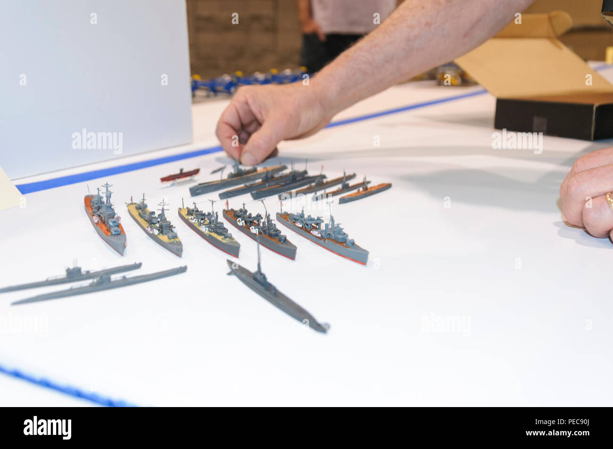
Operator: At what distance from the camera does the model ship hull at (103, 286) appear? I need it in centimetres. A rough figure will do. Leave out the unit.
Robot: 62
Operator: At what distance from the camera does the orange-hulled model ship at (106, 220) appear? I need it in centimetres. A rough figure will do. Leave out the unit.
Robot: 71
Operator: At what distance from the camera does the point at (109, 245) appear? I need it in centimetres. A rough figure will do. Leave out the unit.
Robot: 69
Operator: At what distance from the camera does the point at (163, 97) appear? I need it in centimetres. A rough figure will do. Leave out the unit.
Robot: 101
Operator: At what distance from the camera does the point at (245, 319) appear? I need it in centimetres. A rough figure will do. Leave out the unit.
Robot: 60
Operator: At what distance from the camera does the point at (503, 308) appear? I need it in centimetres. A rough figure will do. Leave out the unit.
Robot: 61
